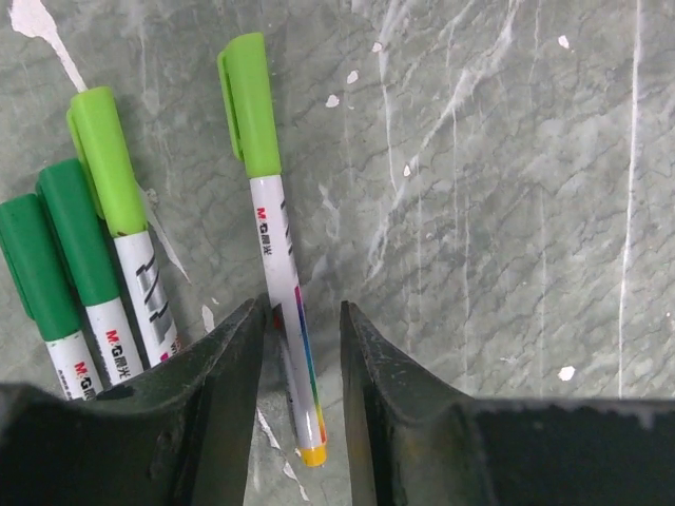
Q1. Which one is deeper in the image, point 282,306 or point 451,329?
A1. Point 451,329

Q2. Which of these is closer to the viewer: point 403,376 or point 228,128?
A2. Point 403,376

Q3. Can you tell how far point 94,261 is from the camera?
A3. ~129 millimetres

